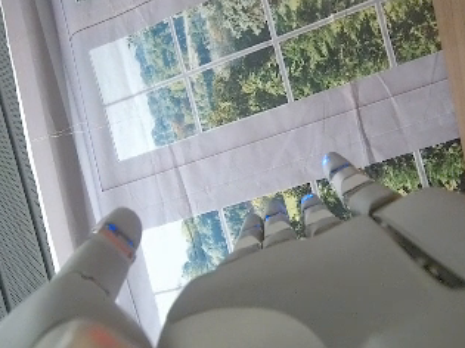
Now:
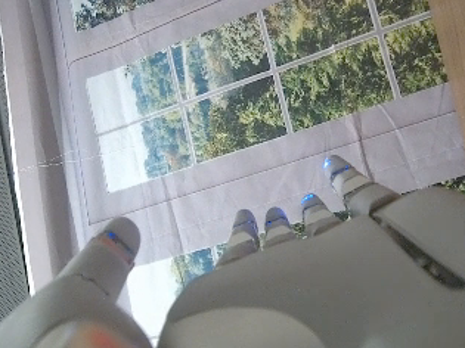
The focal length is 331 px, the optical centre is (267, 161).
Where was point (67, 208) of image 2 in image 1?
[79, 176]
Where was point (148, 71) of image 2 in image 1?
[151, 41]
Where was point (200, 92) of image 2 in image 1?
[202, 62]
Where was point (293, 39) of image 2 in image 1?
[293, 8]
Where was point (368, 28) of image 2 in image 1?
out of view
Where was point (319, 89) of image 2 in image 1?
[318, 58]
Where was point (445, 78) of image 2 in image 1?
[439, 47]
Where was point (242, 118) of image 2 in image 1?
[245, 87]
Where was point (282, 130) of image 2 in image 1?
[283, 99]
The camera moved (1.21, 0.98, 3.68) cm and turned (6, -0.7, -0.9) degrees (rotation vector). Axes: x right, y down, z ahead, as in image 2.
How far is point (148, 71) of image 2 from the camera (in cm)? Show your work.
Same point in image 1: (151, 41)
Lens distortion: small, but non-square pixels can throw off triangulation
Estimated depth ≈ 67.2 cm
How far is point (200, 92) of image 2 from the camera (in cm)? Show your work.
Same point in image 1: (202, 62)
Lens distortion: small, but non-square pixels can throw off triangulation
Estimated depth ≈ 64.6 cm
